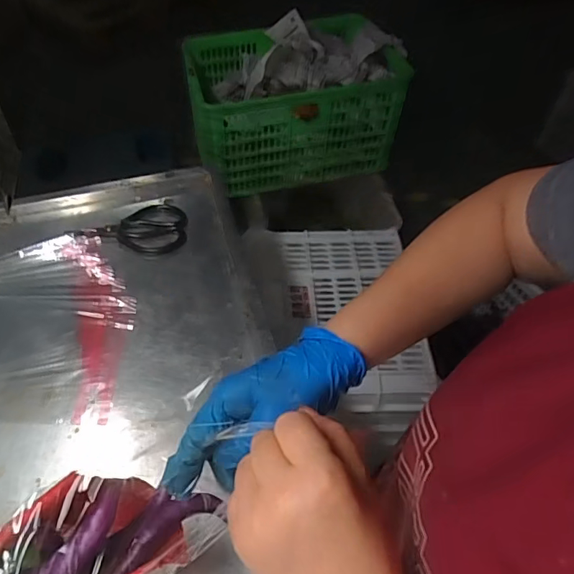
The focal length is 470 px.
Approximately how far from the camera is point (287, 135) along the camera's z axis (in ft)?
4.49

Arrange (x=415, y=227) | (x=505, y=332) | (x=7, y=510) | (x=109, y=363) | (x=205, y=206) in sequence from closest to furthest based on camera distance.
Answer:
(x=505, y=332)
(x=7, y=510)
(x=109, y=363)
(x=205, y=206)
(x=415, y=227)

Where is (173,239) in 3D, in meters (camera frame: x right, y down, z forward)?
(-0.175, -0.071, 0.698)

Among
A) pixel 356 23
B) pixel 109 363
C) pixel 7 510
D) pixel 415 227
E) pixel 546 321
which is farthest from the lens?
pixel 415 227

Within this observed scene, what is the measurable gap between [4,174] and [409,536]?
1.82 meters

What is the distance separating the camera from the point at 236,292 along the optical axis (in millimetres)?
634

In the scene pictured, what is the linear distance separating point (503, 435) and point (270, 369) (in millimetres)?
143

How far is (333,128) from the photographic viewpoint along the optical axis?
1.39 meters

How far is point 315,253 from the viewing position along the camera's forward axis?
39.37 inches

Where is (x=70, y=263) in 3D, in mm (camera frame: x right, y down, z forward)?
(-318, -35, 658)

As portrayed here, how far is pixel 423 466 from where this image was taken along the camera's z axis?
0.923 feet

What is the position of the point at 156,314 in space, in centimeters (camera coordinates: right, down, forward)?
(-17.8, 3.7, 61.6)

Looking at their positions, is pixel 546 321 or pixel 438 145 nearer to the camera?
pixel 546 321

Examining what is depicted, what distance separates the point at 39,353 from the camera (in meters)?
0.57

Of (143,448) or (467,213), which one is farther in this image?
(143,448)

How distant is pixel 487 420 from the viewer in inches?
10.09

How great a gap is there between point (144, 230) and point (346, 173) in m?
0.96

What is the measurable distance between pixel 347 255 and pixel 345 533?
0.81 m

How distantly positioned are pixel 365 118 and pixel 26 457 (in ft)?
4.07

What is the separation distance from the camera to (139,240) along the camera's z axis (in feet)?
2.28

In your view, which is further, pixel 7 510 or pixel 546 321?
pixel 7 510

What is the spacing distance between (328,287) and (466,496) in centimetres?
72.7

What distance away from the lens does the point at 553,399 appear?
234mm
